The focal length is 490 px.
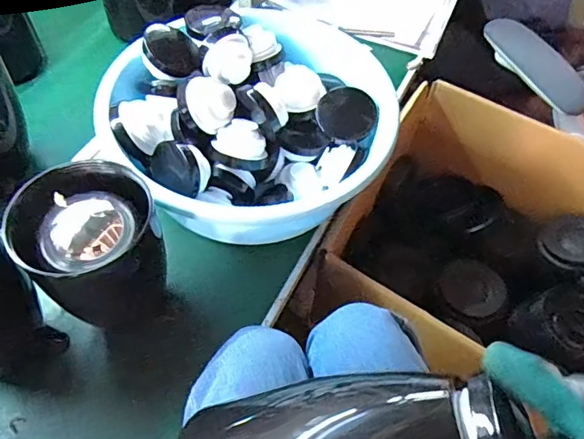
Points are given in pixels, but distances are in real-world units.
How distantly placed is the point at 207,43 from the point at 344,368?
1.461 feet

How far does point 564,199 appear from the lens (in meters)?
0.848

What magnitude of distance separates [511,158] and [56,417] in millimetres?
783

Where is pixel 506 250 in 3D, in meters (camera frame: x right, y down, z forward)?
(0.369, 0.053, 0.851)

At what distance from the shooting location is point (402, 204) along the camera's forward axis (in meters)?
0.943

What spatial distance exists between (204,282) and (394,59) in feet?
1.807

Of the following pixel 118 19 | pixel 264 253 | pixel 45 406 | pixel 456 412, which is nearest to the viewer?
pixel 456 412

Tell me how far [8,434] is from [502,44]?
1027mm

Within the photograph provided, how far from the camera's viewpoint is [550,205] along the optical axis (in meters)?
0.874

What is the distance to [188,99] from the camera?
0.595 m

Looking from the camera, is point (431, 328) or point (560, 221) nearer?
point (431, 328)

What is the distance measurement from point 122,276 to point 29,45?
0.486 meters

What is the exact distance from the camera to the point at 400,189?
0.958m

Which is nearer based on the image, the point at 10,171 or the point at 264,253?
the point at 264,253

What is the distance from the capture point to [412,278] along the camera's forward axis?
88.8 centimetres

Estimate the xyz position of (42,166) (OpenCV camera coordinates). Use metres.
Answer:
(-0.415, -0.089, 0.814)

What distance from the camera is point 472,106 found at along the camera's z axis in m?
0.849

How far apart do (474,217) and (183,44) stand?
1.900 feet

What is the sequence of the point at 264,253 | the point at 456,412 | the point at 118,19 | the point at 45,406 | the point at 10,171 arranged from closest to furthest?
the point at 456,412 < the point at 45,406 < the point at 264,253 < the point at 10,171 < the point at 118,19

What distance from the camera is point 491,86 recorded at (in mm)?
1185

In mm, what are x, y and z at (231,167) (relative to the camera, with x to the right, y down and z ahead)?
(-76, -66, 618)

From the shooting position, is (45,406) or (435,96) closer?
(45,406)

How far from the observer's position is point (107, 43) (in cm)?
88.0
